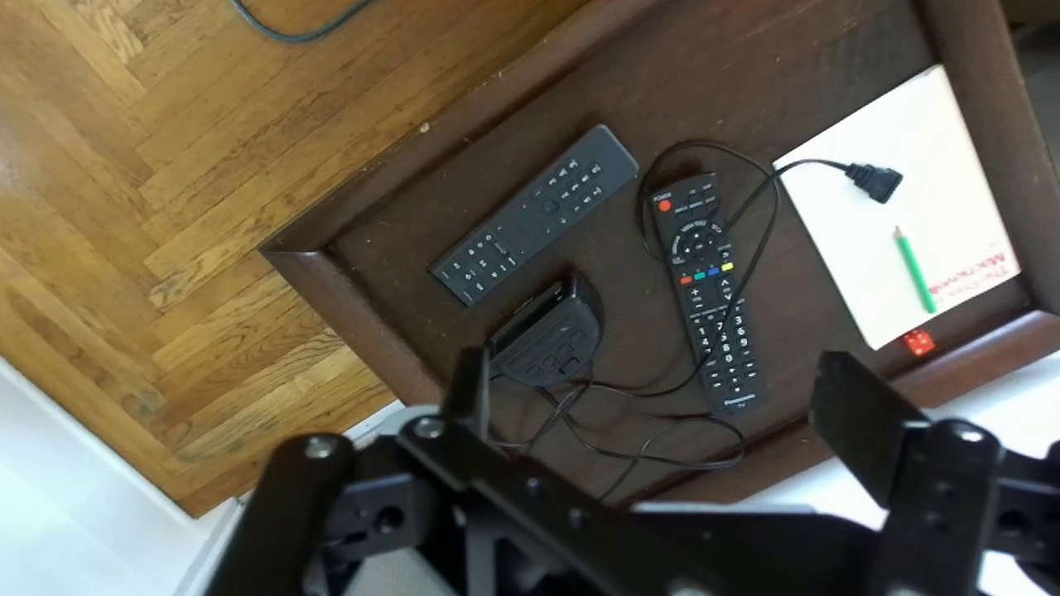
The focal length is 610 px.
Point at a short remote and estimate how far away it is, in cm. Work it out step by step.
Position in the image: (594, 168)
Edge pixels: (446, 286), (622, 146)
Size in the image = sqrt((622 - 446)**2 + (286 - 146)**2) = 225 px
Real size ~ 17.0 cm
Depth = focal length * real size / size in the image = 610 * 17.0 / 225 = 46.1 cm
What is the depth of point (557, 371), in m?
0.483
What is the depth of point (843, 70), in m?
0.421
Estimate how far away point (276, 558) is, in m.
0.082
